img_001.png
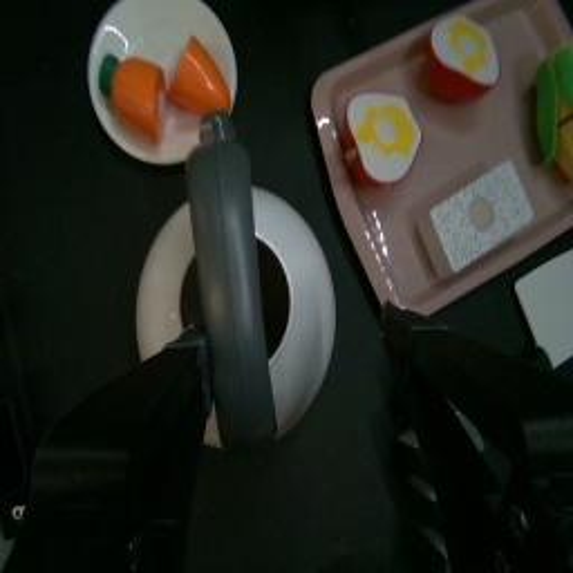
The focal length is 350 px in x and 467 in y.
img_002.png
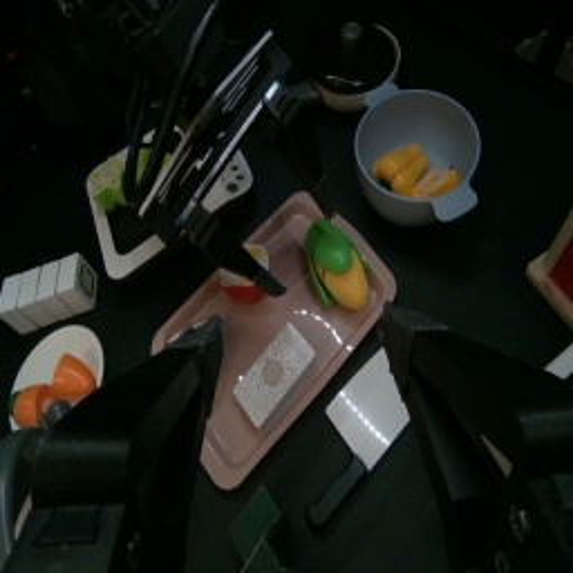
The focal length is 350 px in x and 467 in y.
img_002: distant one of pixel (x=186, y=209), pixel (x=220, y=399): pixel (x=220, y=399)
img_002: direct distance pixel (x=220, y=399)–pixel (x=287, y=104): 25.1 cm
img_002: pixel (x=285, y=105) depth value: 27.4 cm
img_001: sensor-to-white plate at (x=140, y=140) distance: 29.5 cm
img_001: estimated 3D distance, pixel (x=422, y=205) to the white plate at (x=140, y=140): 25.2 cm
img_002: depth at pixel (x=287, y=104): 27.4 cm
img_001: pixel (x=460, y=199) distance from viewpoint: 30.4 cm
